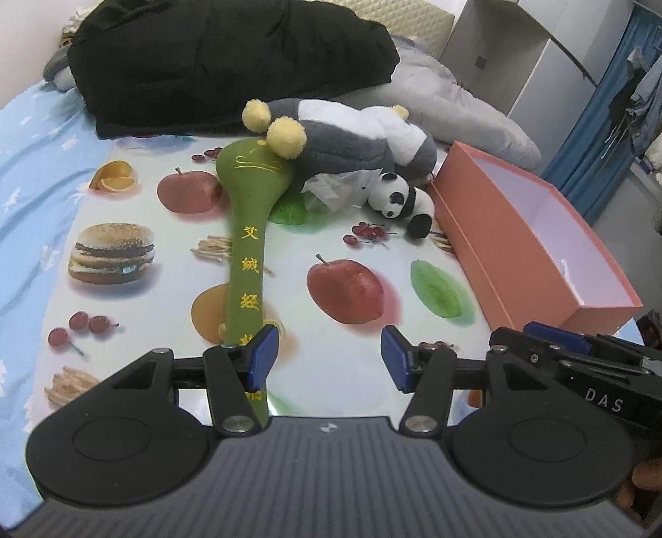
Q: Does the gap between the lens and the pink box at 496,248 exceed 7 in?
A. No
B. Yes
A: B. Yes
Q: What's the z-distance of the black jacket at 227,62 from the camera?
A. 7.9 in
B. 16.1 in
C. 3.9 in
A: B. 16.1 in
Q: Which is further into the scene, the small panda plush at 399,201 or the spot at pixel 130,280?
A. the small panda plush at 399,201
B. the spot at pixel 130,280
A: A. the small panda plush at 399,201
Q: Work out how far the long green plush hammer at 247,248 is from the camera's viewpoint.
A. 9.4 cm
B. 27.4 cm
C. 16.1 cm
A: B. 27.4 cm
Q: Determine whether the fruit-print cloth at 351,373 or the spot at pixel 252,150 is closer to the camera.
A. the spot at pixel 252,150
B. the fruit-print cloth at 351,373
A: B. the fruit-print cloth at 351,373
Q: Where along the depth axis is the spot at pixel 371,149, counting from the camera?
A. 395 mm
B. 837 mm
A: A. 395 mm
